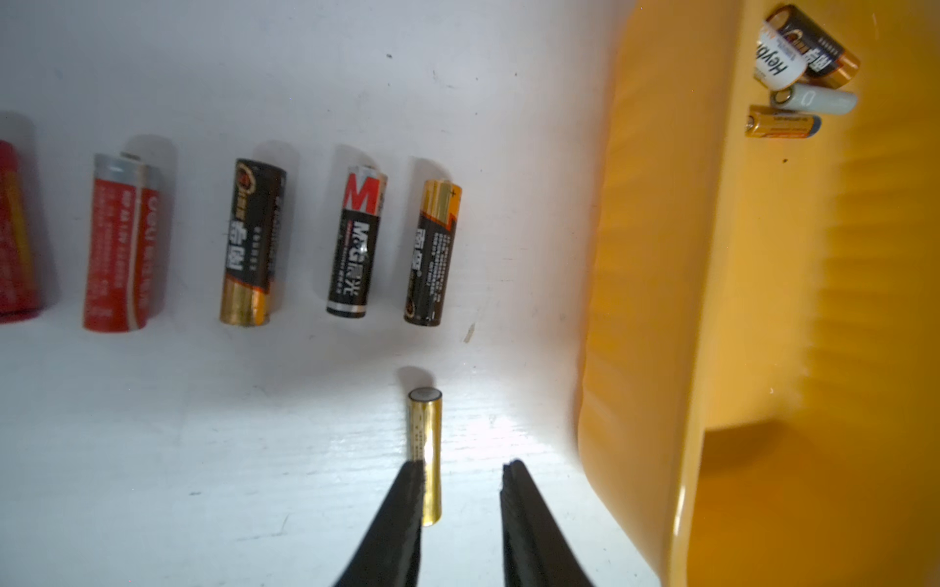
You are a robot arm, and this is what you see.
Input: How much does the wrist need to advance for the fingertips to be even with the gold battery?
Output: The forward offset of the gold battery from the gripper's fingertips along the gripper's pointing direction is 2.2cm.
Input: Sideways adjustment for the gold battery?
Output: Laterally, the gold battery lies away from the gripper tips by 1.5cm left.
